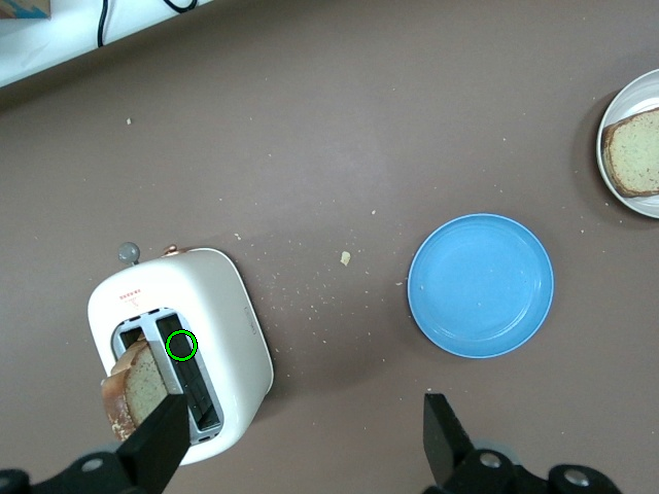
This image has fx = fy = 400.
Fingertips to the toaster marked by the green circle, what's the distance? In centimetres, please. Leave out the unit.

32.0

